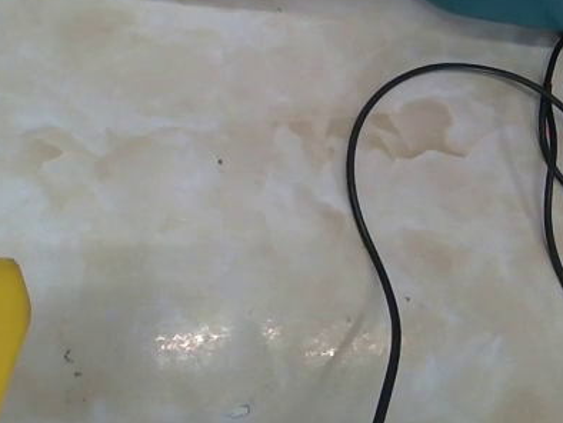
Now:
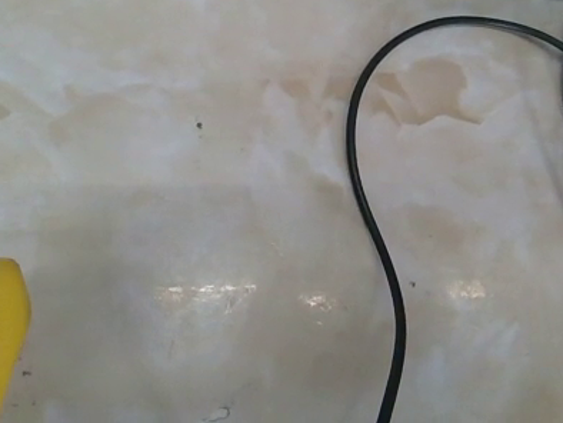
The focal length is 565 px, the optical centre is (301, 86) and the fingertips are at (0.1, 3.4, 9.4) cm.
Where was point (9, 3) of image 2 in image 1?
[60, 60]
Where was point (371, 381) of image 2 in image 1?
[373, 383]
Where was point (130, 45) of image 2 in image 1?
[161, 93]
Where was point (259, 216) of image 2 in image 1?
[273, 239]
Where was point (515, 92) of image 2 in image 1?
[495, 128]
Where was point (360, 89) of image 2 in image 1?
[358, 128]
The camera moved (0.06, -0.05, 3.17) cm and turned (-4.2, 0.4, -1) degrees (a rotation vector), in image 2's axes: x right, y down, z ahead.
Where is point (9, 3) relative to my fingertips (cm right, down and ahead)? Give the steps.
In image 1: (60, 60)
Lens distortion: small
Corrected for the turn = (60, 60) rotated by (4.2, -0.4, 1) degrees = (55, 14)
Shift in x = 55 - 9 = 46 px
Pixels from centre = 55 - 301 = -246 px
Depth = (focal length × move right - pixels from centre × move ahead) / shift = (565 × 0.06 - (-246) × 3.17) / 46 = (33.9 - (-779.82)) / 46 = 813.72 / 46 = 17.7 cm
Right of the camera ≈ -9.3 cm
Down from the camera ≈ -2.6 cm
From the fingertips = (right, down, depth) - fingertips = (-9.3, -2.6, 17.7) - (0.1, 3.4, 9.4) = (-9.4, -6.0, 8.3) cm
Between the fingers? no
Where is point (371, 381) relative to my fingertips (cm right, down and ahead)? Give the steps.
In image 1: (373, 383)
Lens distortion: small
Corrected for the turn = (373, 383) rotated by (4.2, -0.4, 1) degrees = (362, 333)
Shift in y = 333 - 381 = -48 px
Pixels from centre = 333 - 86 = 247 px
Depth = (focal length × move down - pixels from centre × move ahead) / shift = (565 × (-0.05) - 247 × 3.17) / (-48) = (-28.25 - 782.99) / (-48) = -811.24 / (-48) = 16.9 cm
Right of the camera = (x - centre x) × depth / focal length = (371 - 301) × 16.9 / 565 = 2.1 cm
Down from the camera = (y - centre y) × depth / focal length = (381 - 86) × 16.9 / 565 = 8.8 cm
From the fingertips = (right, down, depth) - fingertips = (2.1, 8.8, 16.9) - (0.1, 3.4, 9.4) = (2.0, 5.4, 7.5) cm
Between the fingers? no
